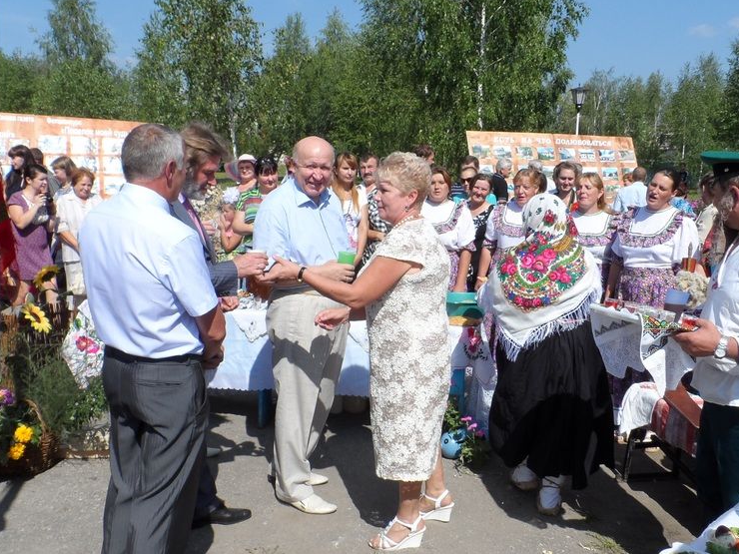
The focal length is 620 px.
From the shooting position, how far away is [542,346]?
129 inches

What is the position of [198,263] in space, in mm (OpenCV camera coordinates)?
(-612, -51, 2229)

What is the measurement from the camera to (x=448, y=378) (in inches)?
122

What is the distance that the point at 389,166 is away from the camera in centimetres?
280

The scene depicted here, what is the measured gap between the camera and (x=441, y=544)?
3198 millimetres

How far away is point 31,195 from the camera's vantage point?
6111 mm

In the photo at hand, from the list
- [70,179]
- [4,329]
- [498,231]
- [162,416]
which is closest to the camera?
[162,416]

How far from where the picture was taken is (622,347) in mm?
2694

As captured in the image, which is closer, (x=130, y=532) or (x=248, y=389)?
(x=130, y=532)

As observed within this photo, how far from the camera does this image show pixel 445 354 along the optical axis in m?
3.02

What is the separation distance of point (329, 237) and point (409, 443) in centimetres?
119

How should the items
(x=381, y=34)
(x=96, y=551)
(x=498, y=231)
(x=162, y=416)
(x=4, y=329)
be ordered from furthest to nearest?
1. (x=381, y=34)
2. (x=498, y=231)
3. (x=4, y=329)
4. (x=96, y=551)
5. (x=162, y=416)

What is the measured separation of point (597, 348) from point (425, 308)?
1.04 metres

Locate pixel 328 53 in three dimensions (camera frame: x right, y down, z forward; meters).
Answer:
(-2.13, -11.55, 31.70)

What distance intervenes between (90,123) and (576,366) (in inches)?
412

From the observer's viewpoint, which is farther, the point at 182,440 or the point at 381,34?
the point at 381,34

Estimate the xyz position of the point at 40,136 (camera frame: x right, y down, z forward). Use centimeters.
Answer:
(-572, -246, 1083)

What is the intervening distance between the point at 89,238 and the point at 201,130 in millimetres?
878

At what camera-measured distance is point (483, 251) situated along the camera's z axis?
6.18 m

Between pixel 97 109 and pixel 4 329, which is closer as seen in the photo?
pixel 4 329

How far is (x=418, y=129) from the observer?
18.8 m

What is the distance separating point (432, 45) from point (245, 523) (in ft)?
51.2

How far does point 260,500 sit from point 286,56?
18645mm
